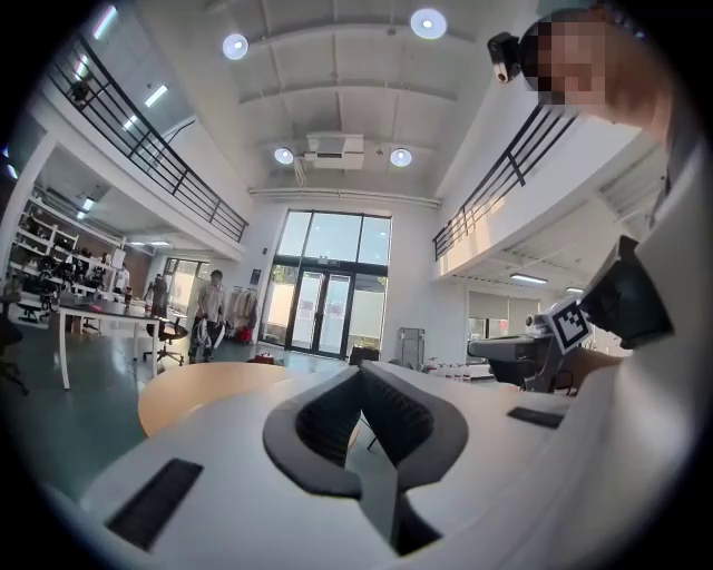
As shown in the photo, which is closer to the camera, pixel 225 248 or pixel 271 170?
pixel 225 248

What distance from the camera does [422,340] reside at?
366.9 centimetres

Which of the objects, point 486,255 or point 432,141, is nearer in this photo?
point 486,255

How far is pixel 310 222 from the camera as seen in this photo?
15.842ft

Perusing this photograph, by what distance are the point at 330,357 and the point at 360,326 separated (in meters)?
1.09

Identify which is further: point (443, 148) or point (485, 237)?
point (443, 148)

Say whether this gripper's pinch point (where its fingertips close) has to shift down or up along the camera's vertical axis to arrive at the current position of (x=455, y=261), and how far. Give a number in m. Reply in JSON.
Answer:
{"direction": "up", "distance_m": 0.459}

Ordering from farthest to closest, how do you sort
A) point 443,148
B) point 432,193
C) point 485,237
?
1. point 432,193
2. point 443,148
3. point 485,237

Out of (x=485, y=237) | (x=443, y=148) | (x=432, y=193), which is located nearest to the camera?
(x=485, y=237)

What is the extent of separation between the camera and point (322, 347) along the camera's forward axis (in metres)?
4.06

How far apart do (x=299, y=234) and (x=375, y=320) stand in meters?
3.32

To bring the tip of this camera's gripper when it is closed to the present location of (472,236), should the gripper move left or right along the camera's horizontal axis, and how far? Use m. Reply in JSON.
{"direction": "right", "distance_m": 1.806}

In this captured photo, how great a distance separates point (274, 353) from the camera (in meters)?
3.51

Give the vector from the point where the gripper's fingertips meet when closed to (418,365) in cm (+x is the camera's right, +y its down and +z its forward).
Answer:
(135.9, 183.5, 337.4)

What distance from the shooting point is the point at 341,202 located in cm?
473.2

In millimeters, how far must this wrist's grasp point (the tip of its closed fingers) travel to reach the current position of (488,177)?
3215

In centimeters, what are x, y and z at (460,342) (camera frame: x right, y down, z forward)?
(258.8, 150.7, 374.6)

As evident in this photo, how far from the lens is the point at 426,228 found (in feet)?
14.50

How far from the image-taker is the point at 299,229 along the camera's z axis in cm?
481.1

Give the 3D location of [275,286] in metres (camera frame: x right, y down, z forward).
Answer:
(-2.318, 0.108, 4.465)

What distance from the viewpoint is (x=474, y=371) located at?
3.50 m

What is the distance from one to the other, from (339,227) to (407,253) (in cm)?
207.5

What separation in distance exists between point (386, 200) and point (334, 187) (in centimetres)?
157.9

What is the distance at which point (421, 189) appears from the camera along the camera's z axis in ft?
14.88

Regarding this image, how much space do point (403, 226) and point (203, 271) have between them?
21.137 feet

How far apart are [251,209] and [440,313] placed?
20.791 feet

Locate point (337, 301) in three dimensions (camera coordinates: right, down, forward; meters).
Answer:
(-0.546, 0.475, 4.316)
